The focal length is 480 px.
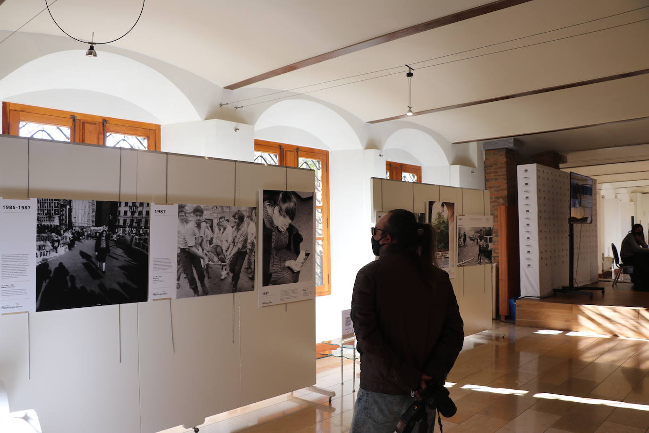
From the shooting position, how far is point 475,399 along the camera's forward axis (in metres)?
5.29

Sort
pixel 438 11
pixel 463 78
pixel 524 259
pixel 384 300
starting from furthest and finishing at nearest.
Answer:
pixel 524 259, pixel 463 78, pixel 438 11, pixel 384 300

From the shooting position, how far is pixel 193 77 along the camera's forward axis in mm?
6062

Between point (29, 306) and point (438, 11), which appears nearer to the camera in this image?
point (29, 306)

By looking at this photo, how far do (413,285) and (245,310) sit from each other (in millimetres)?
2716

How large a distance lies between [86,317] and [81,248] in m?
0.53

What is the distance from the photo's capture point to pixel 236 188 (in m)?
4.56

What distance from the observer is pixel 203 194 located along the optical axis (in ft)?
14.3

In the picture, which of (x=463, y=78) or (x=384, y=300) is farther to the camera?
(x=463, y=78)

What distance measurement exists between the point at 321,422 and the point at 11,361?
8.97ft

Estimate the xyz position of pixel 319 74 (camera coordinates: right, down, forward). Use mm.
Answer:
(-67, -1904, 6422)

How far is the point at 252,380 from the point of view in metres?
4.63

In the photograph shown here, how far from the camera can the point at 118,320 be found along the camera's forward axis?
3.78 m

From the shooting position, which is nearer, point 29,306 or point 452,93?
point 29,306

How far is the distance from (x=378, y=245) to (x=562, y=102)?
22.1 feet

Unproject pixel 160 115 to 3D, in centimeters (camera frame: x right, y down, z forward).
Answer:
(-220, -136, 639)

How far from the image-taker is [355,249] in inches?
333

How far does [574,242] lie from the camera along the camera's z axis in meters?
11.5

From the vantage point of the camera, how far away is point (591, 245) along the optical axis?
1227 centimetres

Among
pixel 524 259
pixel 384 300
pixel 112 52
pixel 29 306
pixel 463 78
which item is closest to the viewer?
pixel 384 300

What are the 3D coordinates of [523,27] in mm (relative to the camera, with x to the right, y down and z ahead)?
(2054, -1956, 4934)

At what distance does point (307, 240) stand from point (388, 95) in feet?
10.6

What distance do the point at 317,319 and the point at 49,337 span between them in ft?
17.3
